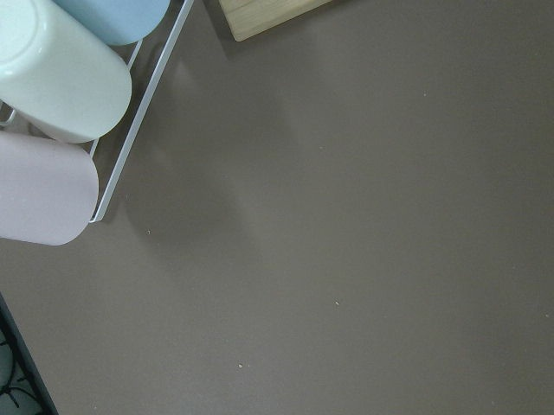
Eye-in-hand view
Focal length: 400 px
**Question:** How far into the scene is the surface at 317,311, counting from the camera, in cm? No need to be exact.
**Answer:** approx. 37cm

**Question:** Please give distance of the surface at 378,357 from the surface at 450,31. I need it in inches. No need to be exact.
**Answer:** approx. 12in

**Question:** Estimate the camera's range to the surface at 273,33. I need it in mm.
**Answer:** approx. 354mm

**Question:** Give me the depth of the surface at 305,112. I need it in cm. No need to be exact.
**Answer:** approx. 36cm

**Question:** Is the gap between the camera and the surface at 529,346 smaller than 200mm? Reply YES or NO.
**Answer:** NO

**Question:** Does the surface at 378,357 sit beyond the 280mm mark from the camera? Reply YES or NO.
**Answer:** YES

